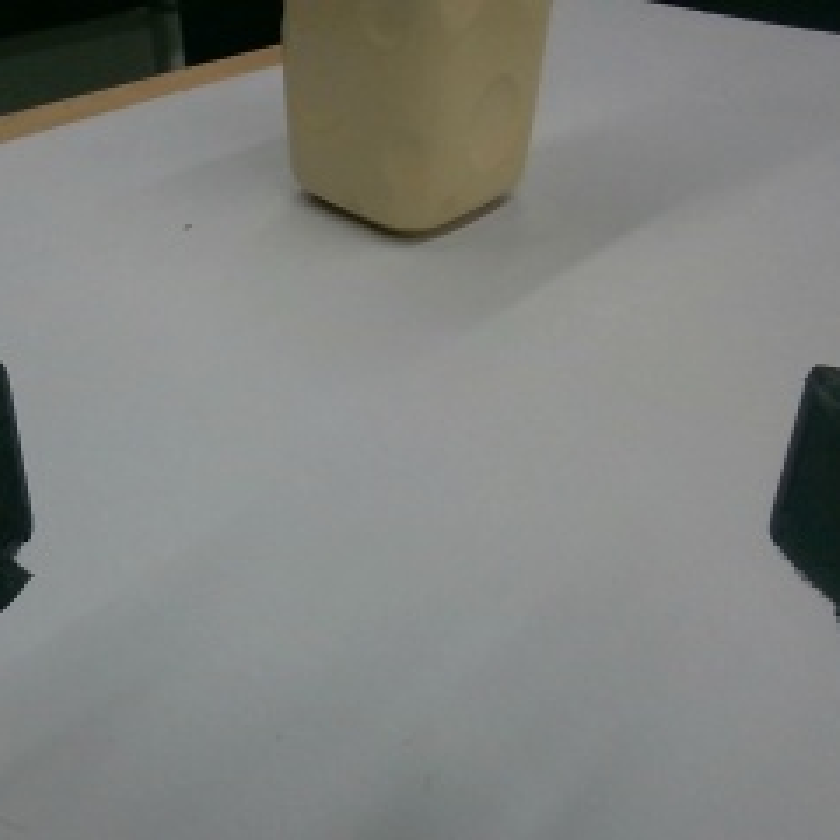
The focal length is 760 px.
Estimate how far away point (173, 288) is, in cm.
27.9
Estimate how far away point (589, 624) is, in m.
0.170
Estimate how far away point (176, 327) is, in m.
0.260
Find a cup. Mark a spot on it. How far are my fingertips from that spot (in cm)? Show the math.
Where the fingertips would meet: at (414, 434), depth ≈ 11.2 cm
Cup: at (418, 106), depth ≈ 26.5 cm
Ahead = object depth − fingertip depth = 26.5 − 11.2 = 15.3 cm
Right of the fingertips ≈ 1.5 cm
Down from the fingertips ≈ -11.2 cm
Distance = √(ahead² + right² + down²) = √(15.3² + 1.5² + (-11.2)²) = 19.0 cm
